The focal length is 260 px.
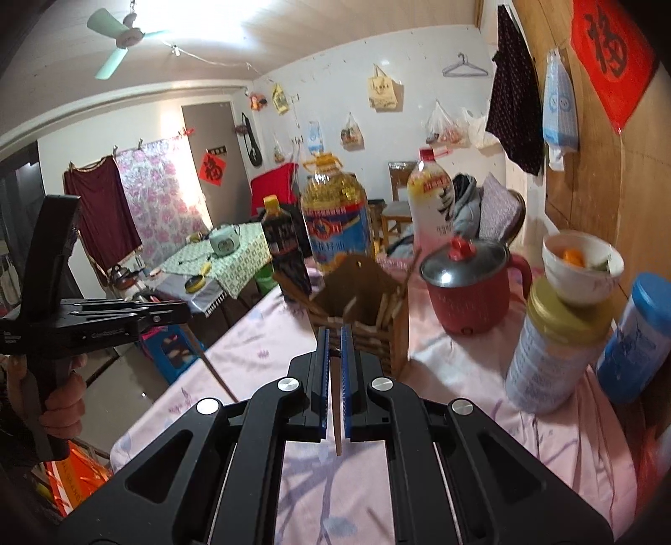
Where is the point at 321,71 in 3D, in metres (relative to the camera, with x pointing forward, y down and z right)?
(2.143, -2.082, -0.160)

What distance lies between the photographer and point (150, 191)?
75.46 inches

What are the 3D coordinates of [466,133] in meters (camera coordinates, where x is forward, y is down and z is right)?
(1.869, -1.208, 1.162)

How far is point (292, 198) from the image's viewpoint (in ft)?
9.10

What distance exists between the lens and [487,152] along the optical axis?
189.8cm

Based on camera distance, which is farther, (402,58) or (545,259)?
(402,58)

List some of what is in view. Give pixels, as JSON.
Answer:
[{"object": "blue jar", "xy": [633, 340]}]

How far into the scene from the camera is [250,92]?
2.52m

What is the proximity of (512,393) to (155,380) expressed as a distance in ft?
7.09

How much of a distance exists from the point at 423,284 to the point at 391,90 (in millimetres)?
2130

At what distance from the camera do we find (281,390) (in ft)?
0.24

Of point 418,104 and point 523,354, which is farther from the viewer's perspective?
point 418,104

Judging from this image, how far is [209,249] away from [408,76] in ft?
7.82

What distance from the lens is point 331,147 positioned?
8.443 feet

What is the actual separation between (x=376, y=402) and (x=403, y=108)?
2.59 metres

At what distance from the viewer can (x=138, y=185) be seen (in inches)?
70.56

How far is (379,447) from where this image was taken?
28.8 centimetres

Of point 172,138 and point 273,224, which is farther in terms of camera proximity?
point 172,138
